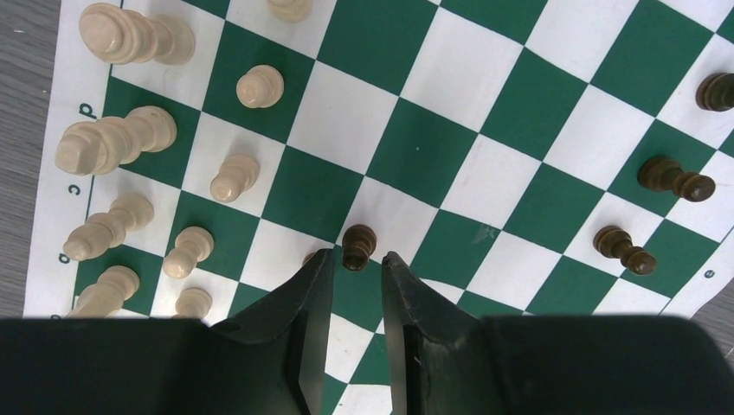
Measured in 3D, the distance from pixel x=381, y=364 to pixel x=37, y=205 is 185 mm.
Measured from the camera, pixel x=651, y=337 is 33 mm away.
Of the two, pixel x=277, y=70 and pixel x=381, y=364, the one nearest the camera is pixel x=277, y=70.
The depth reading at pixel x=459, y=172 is 170 mm.
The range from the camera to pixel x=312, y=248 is 181 mm.
